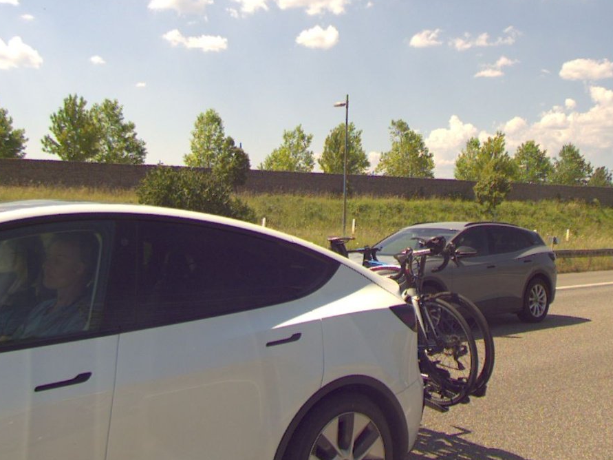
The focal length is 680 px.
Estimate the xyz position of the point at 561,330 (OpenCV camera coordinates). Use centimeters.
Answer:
(375, 142, 1005)

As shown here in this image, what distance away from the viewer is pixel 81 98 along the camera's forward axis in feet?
147

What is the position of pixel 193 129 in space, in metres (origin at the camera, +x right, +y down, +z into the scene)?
(-12.05, -10.30, 73.05)

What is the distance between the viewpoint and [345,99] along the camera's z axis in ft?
99.5

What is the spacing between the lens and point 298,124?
255 feet

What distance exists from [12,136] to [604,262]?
53.1 metres

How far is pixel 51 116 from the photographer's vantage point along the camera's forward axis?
146 feet

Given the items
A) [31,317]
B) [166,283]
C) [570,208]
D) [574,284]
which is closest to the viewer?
[166,283]

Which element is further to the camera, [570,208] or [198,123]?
[198,123]

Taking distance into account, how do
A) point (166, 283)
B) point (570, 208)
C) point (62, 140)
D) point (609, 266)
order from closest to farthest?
point (166, 283) → point (609, 266) → point (62, 140) → point (570, 208)

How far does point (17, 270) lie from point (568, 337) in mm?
8409

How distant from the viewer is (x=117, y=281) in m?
2.70

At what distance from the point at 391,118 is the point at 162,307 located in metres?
61.9

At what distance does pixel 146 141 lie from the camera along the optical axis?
68635mm

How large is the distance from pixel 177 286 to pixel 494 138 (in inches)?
2451

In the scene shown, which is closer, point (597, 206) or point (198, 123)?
point (597, 206)

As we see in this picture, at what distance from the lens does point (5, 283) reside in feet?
8.08

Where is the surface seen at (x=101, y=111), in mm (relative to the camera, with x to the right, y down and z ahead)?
(-20322, -11247, 67744)

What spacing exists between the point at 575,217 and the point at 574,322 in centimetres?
5284

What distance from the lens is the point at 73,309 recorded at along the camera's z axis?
3861 mm

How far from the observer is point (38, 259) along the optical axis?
2560 mm

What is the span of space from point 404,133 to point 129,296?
62.3 meters

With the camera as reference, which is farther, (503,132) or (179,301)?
(503,132)
